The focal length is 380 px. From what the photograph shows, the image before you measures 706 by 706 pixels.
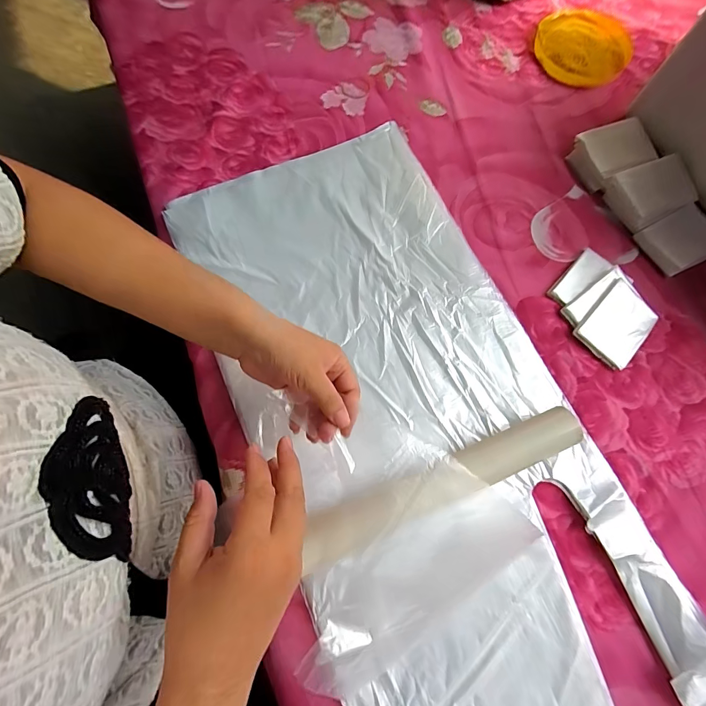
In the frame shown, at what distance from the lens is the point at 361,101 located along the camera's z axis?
0.519 m

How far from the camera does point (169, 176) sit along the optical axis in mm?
478

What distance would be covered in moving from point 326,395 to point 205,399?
6.41 inches

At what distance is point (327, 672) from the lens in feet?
0.903

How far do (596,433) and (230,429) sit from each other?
0.374 metres

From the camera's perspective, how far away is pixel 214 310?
0.951ft

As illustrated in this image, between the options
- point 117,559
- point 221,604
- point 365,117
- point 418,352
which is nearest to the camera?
point 221,604

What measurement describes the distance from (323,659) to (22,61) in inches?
76.69

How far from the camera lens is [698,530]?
360mm

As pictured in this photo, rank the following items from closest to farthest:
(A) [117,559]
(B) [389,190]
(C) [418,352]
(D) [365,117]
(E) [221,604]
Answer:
1. (E) [221,604]
2. (A) [117,559]
3. (C) [418,352]
4. (B) [389,190]
5. (D) [365,117]

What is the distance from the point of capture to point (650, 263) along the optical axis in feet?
1.468

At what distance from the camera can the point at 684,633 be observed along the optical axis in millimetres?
322

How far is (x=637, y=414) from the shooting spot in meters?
0.394

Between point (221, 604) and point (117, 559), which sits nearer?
point (221, 604)

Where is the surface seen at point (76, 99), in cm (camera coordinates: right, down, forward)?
(-97.1, -88.9, 132.8)

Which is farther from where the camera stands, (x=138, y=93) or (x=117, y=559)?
(x=138, y=93)

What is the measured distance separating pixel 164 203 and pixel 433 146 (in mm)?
347

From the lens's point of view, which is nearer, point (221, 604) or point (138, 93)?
point (221, 604)

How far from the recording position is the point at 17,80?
52.21 inches

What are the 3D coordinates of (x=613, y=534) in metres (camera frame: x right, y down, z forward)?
(0.240, 0.167, 0.347)

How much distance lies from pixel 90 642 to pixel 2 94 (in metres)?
1.933

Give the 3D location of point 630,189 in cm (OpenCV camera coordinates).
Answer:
(33.3, -19.6, 45.6)

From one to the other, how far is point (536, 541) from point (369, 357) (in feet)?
0.769
